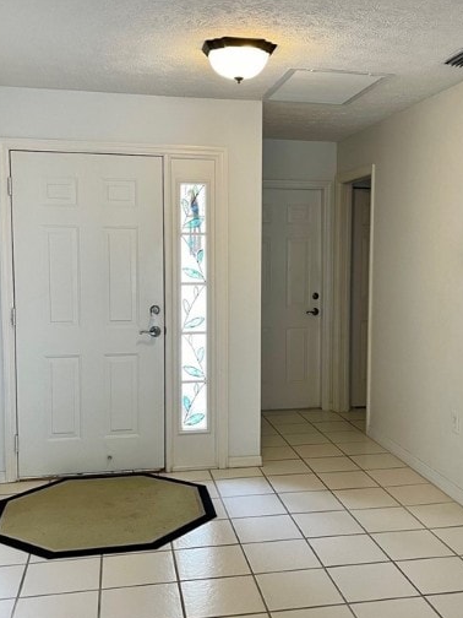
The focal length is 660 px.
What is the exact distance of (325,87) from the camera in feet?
12.3

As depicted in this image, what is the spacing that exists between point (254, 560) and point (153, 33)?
238 centimetres

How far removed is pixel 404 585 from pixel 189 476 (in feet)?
5.70

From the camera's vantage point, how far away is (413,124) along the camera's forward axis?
420 centimetres

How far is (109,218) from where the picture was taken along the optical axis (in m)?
4.06

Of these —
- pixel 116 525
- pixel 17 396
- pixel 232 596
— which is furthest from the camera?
pixel 17 396

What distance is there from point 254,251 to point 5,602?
7.97ft

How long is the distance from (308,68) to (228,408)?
2131 millimetres

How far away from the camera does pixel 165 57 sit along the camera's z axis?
3.19 metres

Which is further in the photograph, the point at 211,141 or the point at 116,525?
the point at 211,141

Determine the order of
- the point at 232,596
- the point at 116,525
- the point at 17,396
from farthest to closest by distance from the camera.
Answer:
the point at 17,396 > the point at 116,525 > the point at 232,596

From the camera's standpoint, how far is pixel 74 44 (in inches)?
119

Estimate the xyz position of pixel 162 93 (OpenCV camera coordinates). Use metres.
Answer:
(-0.41, -1.28, 3.97)

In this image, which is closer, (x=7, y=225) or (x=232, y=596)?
(x=232, y=596)

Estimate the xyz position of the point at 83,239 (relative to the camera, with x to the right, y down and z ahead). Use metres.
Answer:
(-0.89, -0.42, 4.04)

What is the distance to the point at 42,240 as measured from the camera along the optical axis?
400cm

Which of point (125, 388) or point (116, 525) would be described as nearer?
point (116, 525)

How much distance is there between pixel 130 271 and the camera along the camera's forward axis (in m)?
4.11

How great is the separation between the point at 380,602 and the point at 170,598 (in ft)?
2.79

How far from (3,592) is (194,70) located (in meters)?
2.61

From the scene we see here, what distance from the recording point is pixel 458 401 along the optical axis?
364cm

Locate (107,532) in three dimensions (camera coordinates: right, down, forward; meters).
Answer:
(-0.62, 1.12, 3.31)

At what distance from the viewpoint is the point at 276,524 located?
3388 millimetres
